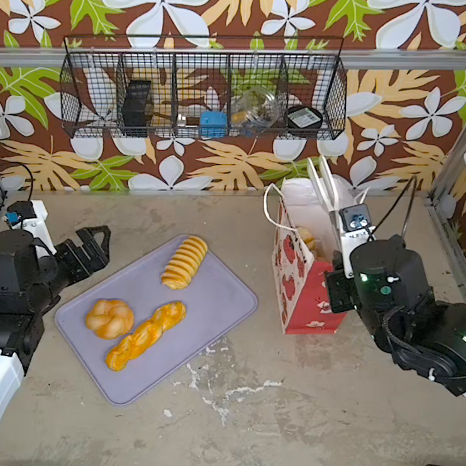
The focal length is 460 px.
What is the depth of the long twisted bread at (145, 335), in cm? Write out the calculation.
Physical size ~ 20.3 cm
Edges: (108, 369), (182, 301)
Size in the image = sqrt((182 - 108)**2 + (369 - 301)**2) = 100 px
Distance from the camera = focal length * physical size / size in the image = 460 * 20.3 / 100 = 93.4 cm
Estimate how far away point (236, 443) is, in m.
0.835
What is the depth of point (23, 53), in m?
0.971
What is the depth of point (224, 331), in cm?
96.4
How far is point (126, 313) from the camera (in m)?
0.965
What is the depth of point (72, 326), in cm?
97.5
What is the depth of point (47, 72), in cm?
99.7
